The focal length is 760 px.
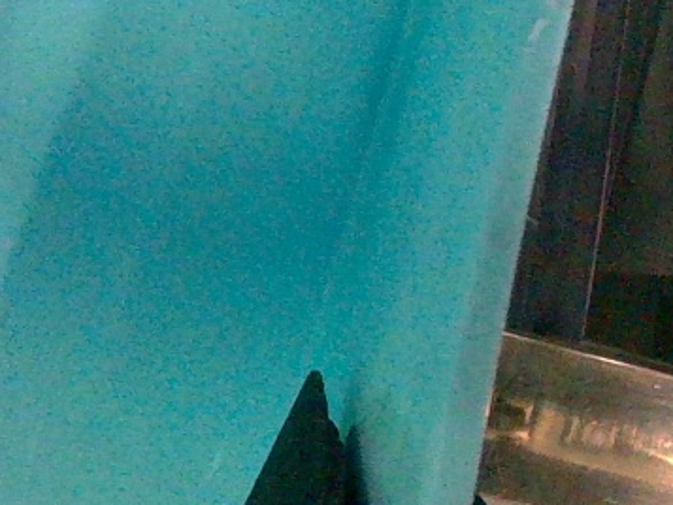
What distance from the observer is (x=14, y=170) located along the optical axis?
166 millimetres

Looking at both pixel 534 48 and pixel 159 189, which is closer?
pixel 534 48

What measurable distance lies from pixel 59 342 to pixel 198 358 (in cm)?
3.1

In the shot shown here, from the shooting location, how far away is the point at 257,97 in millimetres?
170

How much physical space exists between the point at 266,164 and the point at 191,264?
28 millimetres

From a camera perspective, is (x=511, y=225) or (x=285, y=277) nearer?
(x=511, y=225)

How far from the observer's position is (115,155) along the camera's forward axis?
16.7cm

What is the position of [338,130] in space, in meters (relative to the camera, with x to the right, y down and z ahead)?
(0.000, -0.027, 0.169)

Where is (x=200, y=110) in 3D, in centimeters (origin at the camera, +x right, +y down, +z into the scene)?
(-3.0, -3.2, 16.9)

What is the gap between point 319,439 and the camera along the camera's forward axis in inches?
3.25

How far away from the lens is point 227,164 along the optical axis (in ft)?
0.550

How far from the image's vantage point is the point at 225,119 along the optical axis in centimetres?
16.9

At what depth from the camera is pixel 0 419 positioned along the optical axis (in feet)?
0.520

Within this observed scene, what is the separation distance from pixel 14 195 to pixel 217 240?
4.7cm

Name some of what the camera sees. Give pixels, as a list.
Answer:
- wall (415, 325)

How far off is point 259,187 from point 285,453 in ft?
0.310

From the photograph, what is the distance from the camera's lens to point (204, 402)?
0.161 meters
